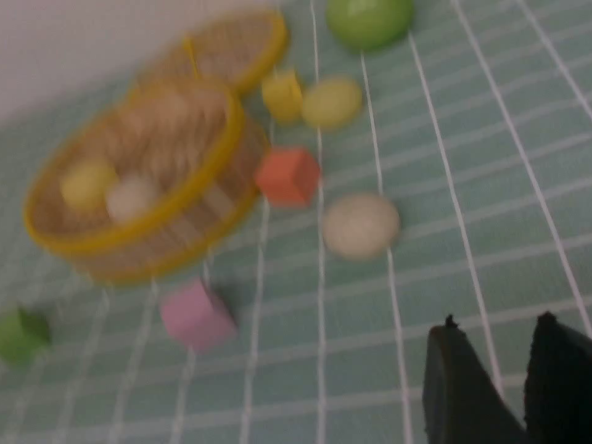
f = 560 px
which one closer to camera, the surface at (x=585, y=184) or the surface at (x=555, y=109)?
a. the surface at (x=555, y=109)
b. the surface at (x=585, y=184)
b. the surface at (x=585, y=184)
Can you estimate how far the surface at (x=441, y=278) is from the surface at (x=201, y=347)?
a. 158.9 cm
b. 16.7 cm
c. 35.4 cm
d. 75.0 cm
b. 16.7 cm
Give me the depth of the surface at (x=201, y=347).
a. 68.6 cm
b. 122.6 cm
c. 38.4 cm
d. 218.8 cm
c. 38.4 cm
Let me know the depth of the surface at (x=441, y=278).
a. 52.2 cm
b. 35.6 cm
b. 35.6 cm
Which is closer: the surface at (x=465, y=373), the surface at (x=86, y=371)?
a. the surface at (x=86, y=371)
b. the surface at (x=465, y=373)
b. the surface at (x=465, y=373)
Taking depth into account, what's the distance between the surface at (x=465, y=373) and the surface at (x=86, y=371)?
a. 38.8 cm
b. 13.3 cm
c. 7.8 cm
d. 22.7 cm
a. 38.8 cm
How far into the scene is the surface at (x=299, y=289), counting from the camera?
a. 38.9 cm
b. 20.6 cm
a. 38.9 cm
